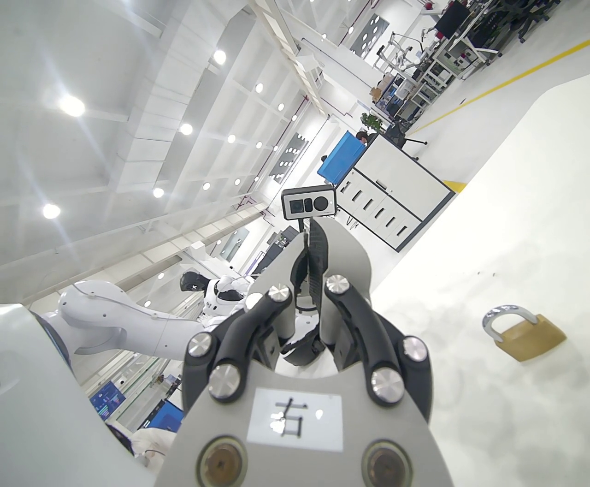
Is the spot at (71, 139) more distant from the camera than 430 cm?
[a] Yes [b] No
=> [b]
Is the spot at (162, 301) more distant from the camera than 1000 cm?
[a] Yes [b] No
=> [b]
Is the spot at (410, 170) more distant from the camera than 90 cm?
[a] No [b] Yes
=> [b]
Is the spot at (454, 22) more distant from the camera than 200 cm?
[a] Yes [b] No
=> [a]
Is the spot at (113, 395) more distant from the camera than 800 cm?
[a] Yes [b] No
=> [b]
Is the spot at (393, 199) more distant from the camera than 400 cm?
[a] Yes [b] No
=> [b]
